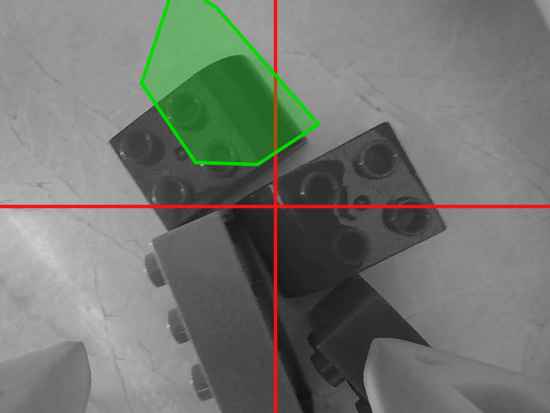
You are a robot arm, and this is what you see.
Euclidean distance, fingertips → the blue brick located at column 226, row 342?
0.6 centimetres.

